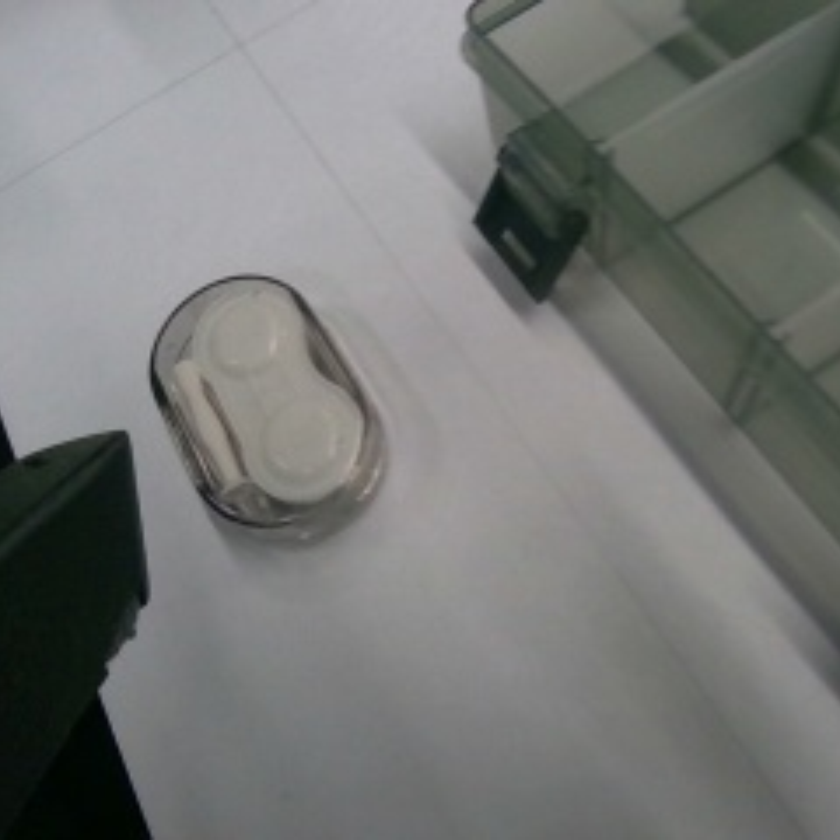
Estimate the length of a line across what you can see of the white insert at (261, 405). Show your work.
Physical size ~ 2.9 cm
Edge pixels: (204, 440), (318, 371)
Apparent size = sqrt((318 - 204)**2 + (440 - 371)**2) = 133 px
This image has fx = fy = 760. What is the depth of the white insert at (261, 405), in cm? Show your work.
Distance from the camera = focal length * physical size / apparent size = 760 * 2.9 / 133 = 16.6 cm
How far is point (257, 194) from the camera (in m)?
0.209
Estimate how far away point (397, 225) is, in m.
0.197
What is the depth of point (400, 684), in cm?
15.6
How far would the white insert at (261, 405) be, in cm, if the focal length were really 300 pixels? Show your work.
Distance from the camera = focal length * physical size / apparent size = 300 * 2.9 / 133 = 6.5 cm
